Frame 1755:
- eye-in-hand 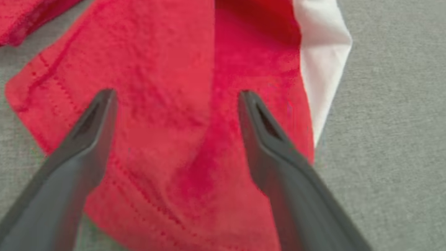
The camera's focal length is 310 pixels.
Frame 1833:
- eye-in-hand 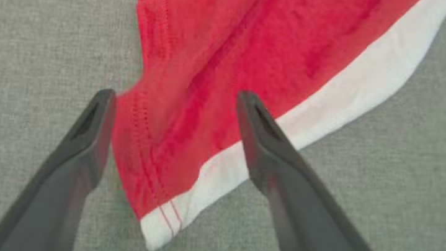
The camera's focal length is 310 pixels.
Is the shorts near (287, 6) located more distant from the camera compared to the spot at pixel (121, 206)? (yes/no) Yes.
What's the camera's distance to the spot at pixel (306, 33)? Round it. 19 cm.
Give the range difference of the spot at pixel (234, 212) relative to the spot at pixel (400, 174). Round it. -3 cm.
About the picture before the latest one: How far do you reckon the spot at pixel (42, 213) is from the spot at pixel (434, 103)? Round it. 25 cm.
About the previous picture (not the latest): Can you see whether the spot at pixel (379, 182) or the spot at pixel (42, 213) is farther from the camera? The spot at pixel (379, 182).
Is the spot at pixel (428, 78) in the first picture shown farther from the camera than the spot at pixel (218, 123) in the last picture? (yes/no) Yes.
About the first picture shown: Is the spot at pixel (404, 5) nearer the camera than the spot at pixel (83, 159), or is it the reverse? The spot at pixel (83, 159).
